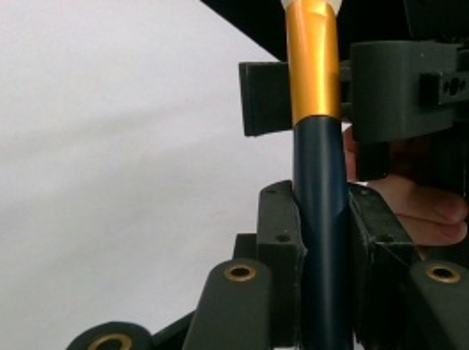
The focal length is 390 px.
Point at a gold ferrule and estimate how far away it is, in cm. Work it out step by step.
Position in the image: (305, 23)
Opposite edges: (289, 63), (336, 60)
Size in pixels = sqrt((336 - 289)^2 + (63 - 60)^2) = 47 px
Real size ≈ 1.3 cm
Distance = focal length * real size / size in pixels = 390 * 1.3 / 47 = 10.8 cm
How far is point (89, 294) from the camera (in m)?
0.192
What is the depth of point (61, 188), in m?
0.227
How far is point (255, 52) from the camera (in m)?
0.500
